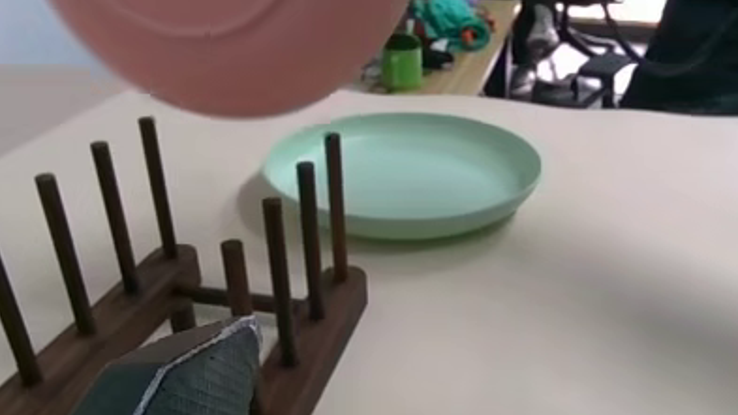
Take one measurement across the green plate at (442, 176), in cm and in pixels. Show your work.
Physical size ≈ 18.5 cm
Edge pixels: (265, 176), (538, 176)
Apparent size = 538 − 265 = 273 px
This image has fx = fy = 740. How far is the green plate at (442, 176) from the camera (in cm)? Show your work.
Distance from the camera = focal length × physical size ÷ apparent size = 740 × 18.5 ÷ 273 = 50.1 cm
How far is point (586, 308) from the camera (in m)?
0.396
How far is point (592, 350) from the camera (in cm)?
36.4
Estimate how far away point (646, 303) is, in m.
0.401
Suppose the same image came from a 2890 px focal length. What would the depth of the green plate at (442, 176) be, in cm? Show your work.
Distance from the camera = focal length × physical size ÷ apparent size = 2890 × 18.5 ÷ 273 = 195.8 cm
